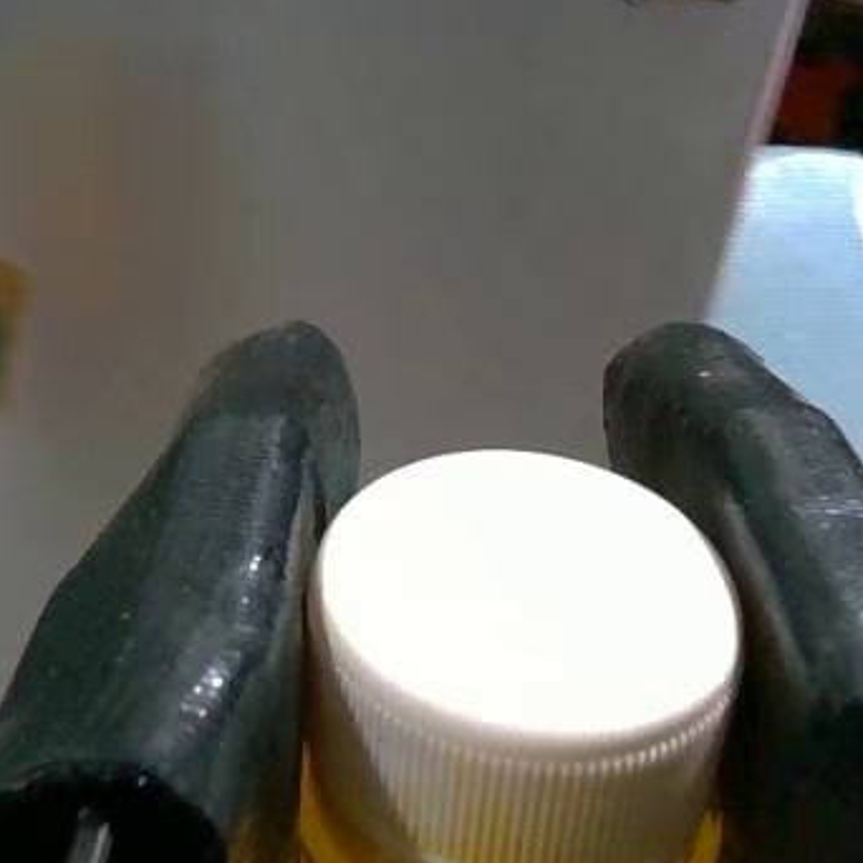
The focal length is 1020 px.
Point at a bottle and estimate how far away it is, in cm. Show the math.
Position in the image: (513, 682)
Opposite edges: (309, 683), (732, 697)
Size in pixels = sqrt((732 - 309)^2 + (697 - 683)^2) = 423 px
Real size ≈ 2.6 cm
Distance from the camera = focal length * real size / size in pixels = 1020 * 2.6 / 423 = 6.3 cm
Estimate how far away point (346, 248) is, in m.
0.29
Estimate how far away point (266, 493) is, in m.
0.07
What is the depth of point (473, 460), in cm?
7.6
